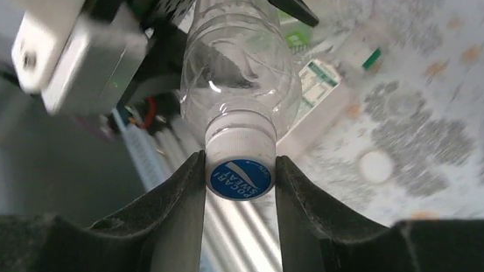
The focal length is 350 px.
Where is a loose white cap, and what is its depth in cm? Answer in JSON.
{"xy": [375, 165], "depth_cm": 37.3}
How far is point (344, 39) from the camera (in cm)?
43.4
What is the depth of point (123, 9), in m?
0.13
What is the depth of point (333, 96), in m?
0.37
